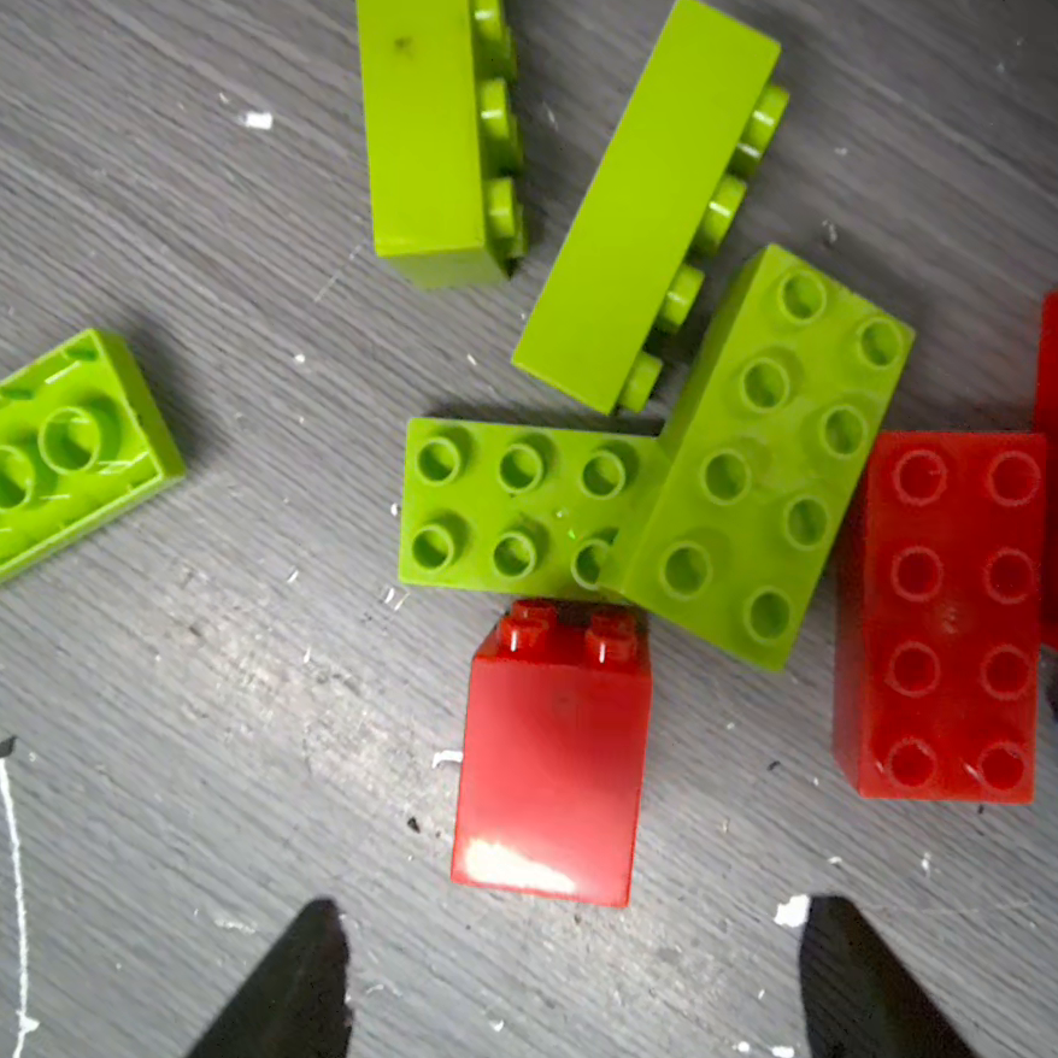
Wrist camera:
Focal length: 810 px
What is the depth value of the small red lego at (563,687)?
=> 138 millimetres
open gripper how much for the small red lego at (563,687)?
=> 31 millimetres
